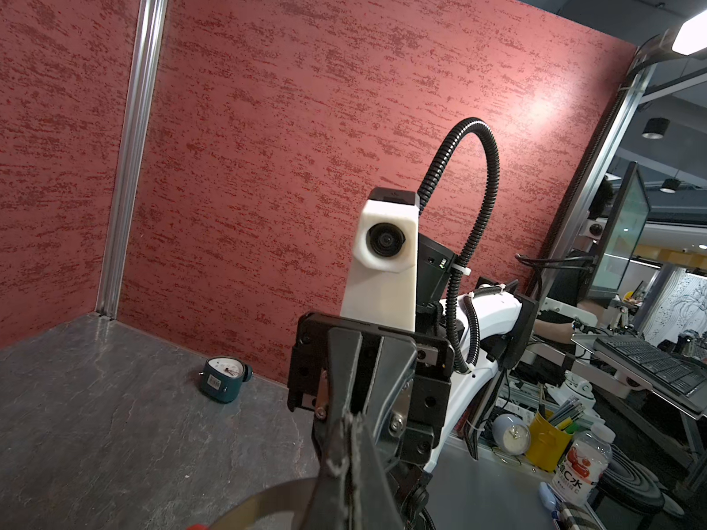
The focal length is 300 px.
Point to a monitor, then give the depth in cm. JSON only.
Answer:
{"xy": [622, 230], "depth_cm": 57.2}

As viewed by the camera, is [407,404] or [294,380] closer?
[407,404]

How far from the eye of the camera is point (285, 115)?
2.273ft

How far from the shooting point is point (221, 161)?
72.2 cm

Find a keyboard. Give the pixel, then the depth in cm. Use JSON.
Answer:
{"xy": [650, 362], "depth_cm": 53.1}

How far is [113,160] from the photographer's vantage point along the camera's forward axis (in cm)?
69.4

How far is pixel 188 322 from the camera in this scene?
31.93 inches

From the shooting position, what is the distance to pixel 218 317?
0.802 m

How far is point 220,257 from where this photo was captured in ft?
2.523

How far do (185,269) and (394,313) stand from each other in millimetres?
753

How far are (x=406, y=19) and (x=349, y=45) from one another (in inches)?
5.15

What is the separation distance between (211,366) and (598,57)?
1021 millimetres

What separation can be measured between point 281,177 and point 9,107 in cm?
45.5

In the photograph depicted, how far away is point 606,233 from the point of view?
52.3 centimetres

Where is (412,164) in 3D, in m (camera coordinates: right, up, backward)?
(0.137, 0.219, -0.698)

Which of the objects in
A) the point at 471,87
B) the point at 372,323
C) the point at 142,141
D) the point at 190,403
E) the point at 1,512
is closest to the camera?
the point at 372,323

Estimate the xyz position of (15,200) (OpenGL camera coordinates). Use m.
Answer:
(-0.601, 0.108, -0.521)

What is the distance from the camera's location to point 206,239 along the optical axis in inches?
30.01

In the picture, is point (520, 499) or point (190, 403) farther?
point (520, 499)
